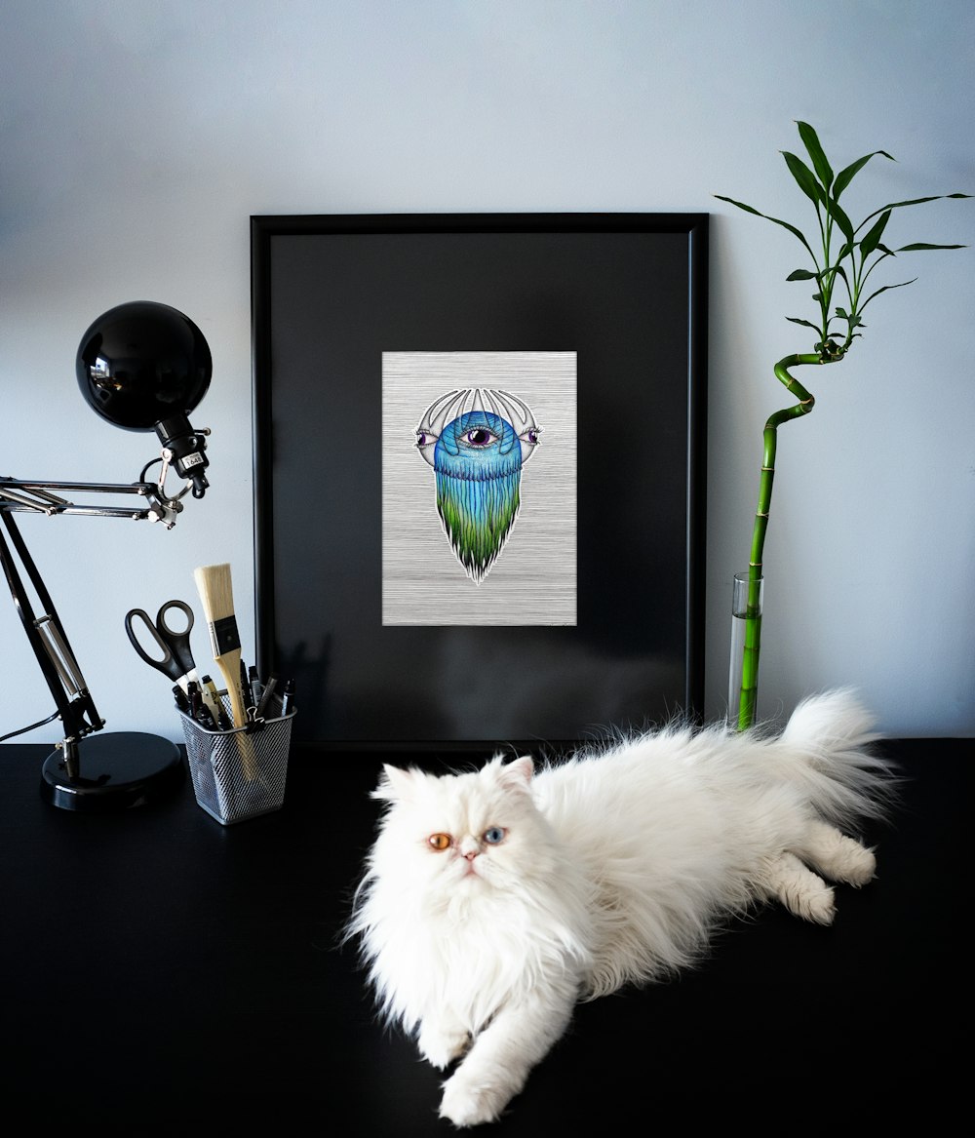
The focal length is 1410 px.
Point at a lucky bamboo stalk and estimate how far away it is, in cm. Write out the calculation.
Position in the image: (825, 346)
Endpoints: (738, 728), (857, 159)
Apparent span = √((857 − 738)² + (728 − 159)²) = 581 px
Physical span ≈ 52.1 cm
Depth = focal length × physical span ÷ apparent span = 1410 × 52.1 ÷ 581 = 126.4 cm
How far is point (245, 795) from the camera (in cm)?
123.6
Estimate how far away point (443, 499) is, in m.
1.361
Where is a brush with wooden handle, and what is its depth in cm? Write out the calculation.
Position in the image: (225, 645)
Endpoints: (210, 567), (251, 776)
Apparent span = √((251 − 210)² + (776 − 567)²) = 213 px
Physical span ≈ 19.0 cm
Depth = focal length × physical span ÷ apparent span = 1410 × 19.0 ÷ 213 = 125.8 cm
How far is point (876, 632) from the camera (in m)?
1.429
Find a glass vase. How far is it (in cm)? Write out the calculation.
Position in the image: (744, 647)
Endpoints: (741, 728), (748, 571)
Apparent span = √((748 − 741)² + (728 − 571)²) = 157 px
Physical span ≈ 14.7 cm
Depth = focal length × physical span ÷ apparent span = 1410 × 14.7 ÷ 157 = 132.0 cm
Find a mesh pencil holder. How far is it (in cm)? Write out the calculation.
Position in the image: (239, 764)
Endpoints: (209, 812), (280, 700)
Apparent span = √((280 − 209)² + (812 − 700)²) = 133 px
Physical span ≈ 11.7 cm
Depth = focal length × physical span ÷ apparent span = 1410 × 11.7 ÷ 133 = 124.0 cm
